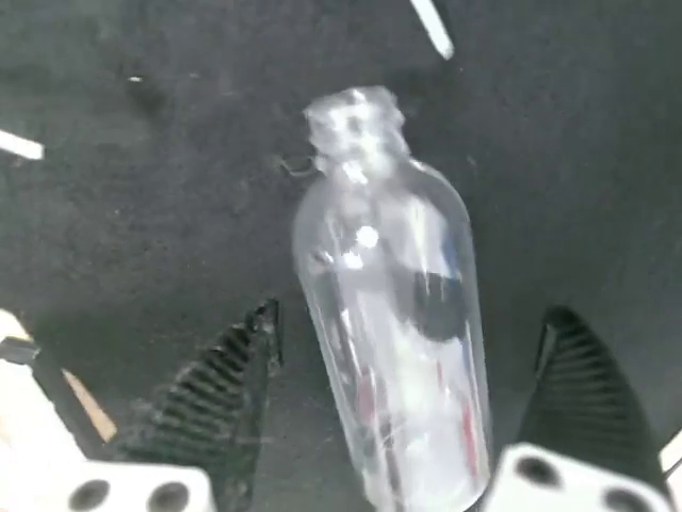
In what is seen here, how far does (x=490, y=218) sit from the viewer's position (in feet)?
0.440

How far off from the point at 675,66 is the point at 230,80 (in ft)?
0.348

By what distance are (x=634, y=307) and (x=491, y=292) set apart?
1.74 inches

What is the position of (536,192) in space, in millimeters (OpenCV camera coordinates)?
(54, -16, 130)

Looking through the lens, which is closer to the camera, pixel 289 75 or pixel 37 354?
pixel 289 75

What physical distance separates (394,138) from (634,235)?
74 millimetres

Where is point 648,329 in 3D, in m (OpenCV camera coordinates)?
(0.097, 0.024, 0.151)

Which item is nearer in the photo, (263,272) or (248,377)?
(248,377)

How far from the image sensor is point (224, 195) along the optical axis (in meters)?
0.130

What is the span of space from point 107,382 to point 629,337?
6.60 inches

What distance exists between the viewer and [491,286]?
14.4cm

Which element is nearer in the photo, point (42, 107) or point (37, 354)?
point (42, 107)

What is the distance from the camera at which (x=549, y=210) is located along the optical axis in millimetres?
133

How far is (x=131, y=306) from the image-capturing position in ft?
0.475

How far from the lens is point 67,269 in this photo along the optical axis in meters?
0.139

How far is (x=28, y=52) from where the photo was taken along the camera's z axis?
0.112m

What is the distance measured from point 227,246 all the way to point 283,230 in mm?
17

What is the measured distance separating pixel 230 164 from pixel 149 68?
0.029 meters

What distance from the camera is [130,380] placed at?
15.8 cm

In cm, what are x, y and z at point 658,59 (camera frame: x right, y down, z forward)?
(7.6, -4.5, 11.4)

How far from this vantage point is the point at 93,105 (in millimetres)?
118
